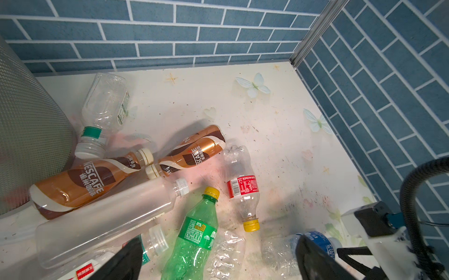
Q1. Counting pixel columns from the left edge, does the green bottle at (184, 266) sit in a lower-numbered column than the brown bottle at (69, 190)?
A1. no

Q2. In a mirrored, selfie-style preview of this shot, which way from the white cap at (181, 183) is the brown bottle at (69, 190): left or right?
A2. right

